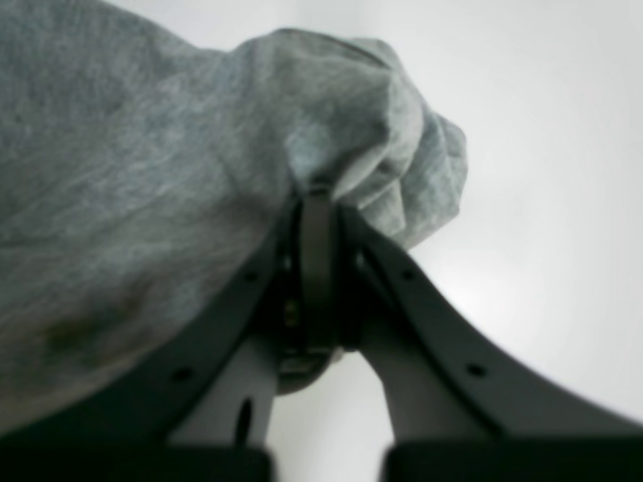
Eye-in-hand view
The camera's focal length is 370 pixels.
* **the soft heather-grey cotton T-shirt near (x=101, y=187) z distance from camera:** 13.6 cm.
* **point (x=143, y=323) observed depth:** 13.4 cm.
